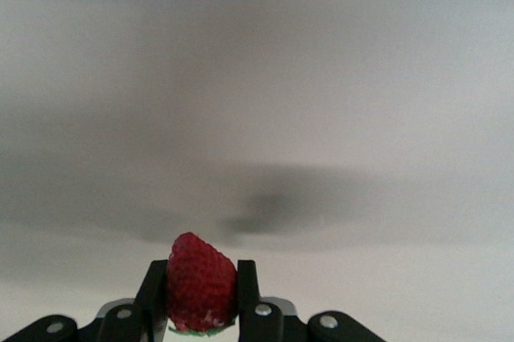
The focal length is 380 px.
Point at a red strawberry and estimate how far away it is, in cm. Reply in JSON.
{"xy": [200, 274], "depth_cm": 13.3}
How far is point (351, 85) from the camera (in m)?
0.135
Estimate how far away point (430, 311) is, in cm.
20.8
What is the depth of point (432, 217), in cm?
16.8
